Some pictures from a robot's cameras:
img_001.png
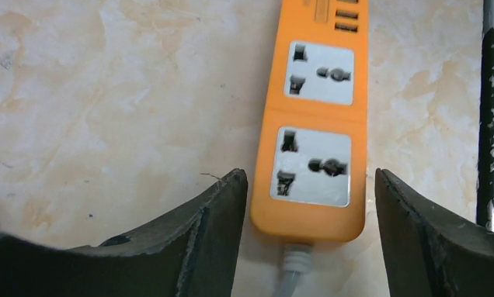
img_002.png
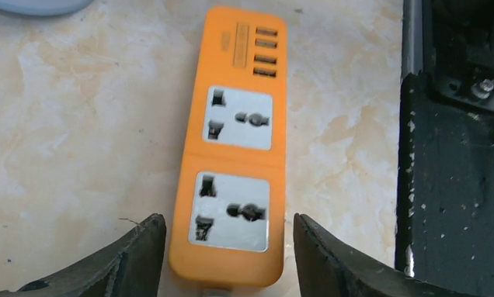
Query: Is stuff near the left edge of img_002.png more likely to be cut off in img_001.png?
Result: no
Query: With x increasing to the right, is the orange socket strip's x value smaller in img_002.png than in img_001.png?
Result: yes
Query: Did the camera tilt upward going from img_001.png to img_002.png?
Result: yes
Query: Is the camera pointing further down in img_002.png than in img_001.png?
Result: no
